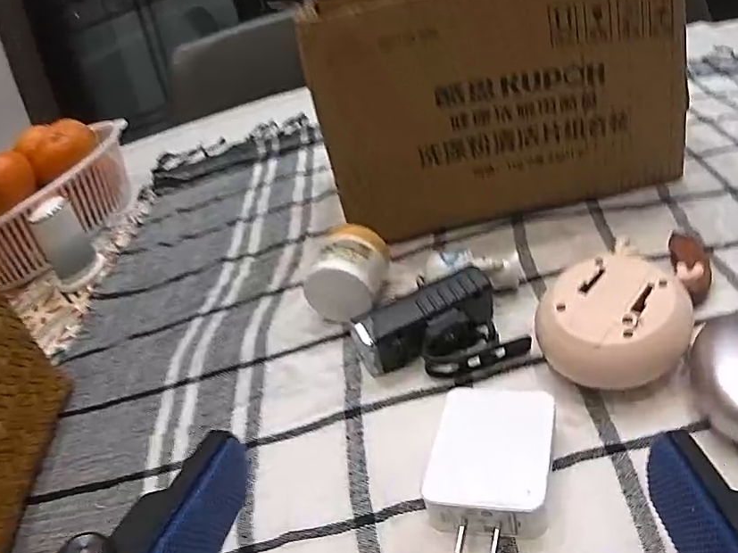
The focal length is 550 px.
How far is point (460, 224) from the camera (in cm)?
34.6
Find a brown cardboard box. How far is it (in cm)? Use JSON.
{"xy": [494, 89], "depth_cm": 29.5}
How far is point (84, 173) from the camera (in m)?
0.434
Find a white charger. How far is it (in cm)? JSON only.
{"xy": [489, 463], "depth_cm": 18.7}
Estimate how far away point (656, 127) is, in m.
0.324
